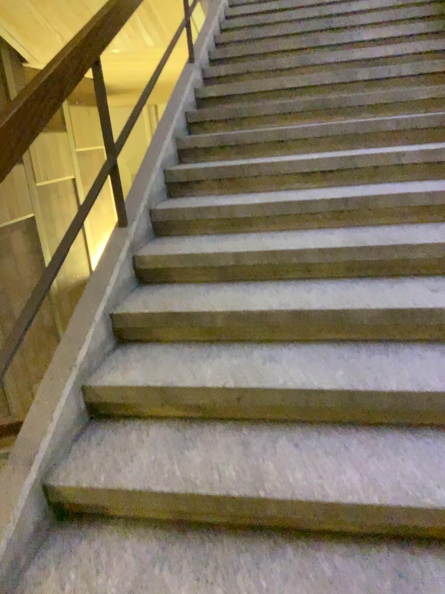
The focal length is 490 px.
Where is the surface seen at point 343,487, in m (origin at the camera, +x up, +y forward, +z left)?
(-0.55, 1.37, -0.34)

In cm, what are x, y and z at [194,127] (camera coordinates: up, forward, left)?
(106, 321, 18)

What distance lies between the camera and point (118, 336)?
2.05m

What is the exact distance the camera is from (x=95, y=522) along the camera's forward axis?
152 centimetres

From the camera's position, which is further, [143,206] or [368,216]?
[143,206]

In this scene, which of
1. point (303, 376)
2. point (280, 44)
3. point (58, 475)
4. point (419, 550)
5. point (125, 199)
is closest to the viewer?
point (419, 550)

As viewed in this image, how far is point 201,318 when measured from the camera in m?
1.95

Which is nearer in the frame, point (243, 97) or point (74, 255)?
point (74, 255)

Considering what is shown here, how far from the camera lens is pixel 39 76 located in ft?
5.44

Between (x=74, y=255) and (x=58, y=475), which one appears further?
(x=74, y=255)

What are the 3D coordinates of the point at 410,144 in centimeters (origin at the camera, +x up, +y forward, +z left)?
(82, 274, -105)

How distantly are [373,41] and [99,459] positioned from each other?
11.5 feet

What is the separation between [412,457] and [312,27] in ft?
11.8

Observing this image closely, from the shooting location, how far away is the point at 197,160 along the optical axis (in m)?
2.87

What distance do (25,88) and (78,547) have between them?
1427 millimetres

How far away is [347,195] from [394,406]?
1168 millimetres

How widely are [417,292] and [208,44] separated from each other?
9.80ft

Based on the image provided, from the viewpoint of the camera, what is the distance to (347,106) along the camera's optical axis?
10.3 ft

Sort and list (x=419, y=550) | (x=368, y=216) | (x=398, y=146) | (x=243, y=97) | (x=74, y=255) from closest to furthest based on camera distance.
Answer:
1. (x=419, y=550)
2. (x=74, y=255)
3. (x=368, y=216)
4. (x=398, y=146)
5. (x=243, y=97)

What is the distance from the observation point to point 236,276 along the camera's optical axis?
86.6 inches

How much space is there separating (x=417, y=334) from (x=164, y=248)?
1.13 metres

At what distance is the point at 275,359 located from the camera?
1770mm

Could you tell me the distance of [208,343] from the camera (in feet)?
6.39
